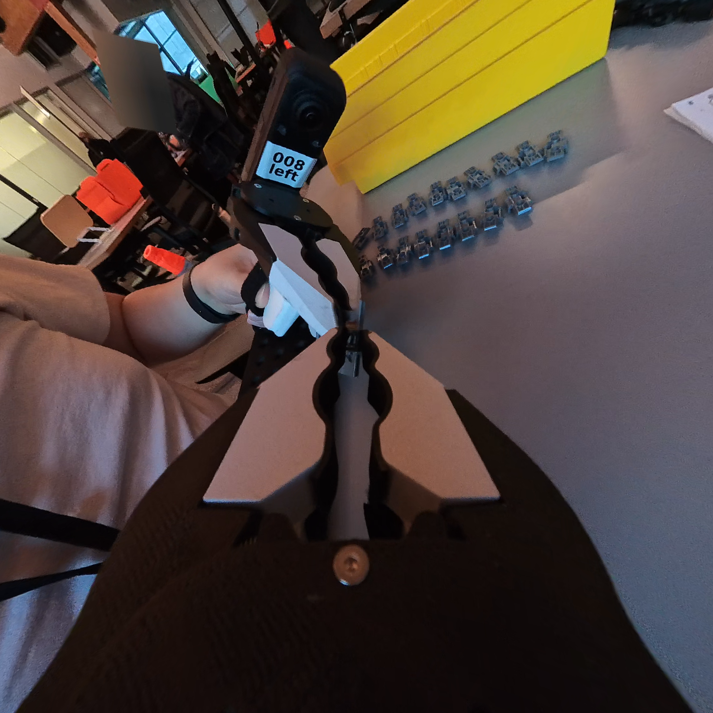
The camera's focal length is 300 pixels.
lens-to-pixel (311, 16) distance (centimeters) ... 130.6
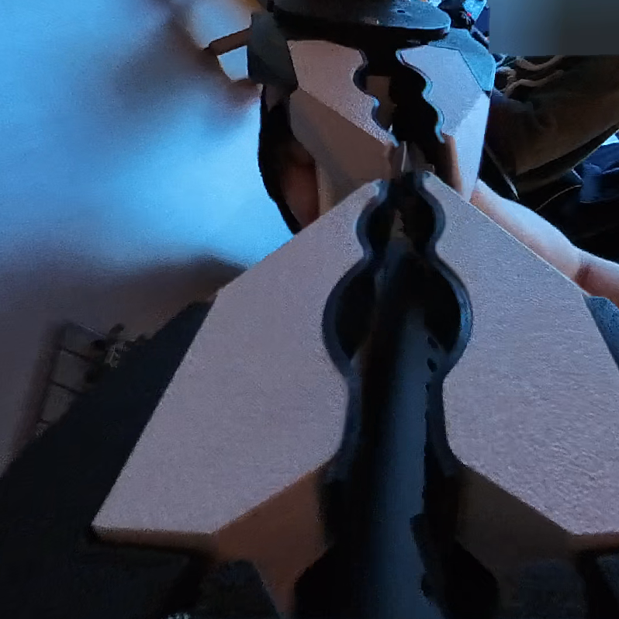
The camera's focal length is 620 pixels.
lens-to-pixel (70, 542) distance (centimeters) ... 7.2
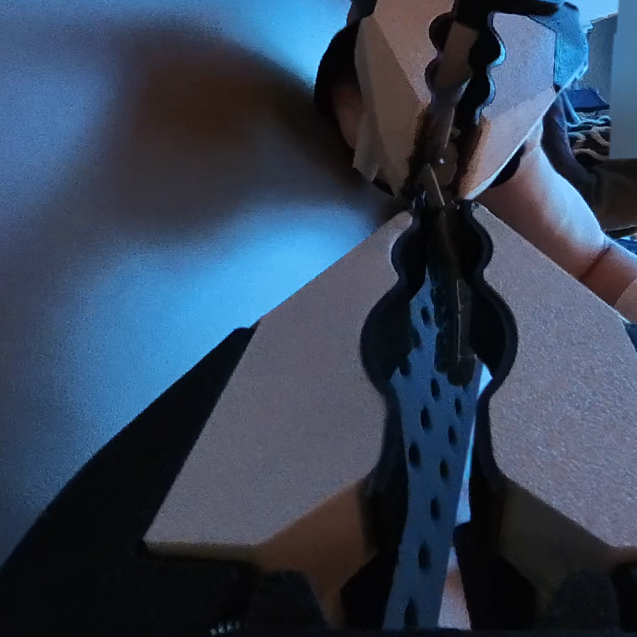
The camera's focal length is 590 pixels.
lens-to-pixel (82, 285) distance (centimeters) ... 13.1
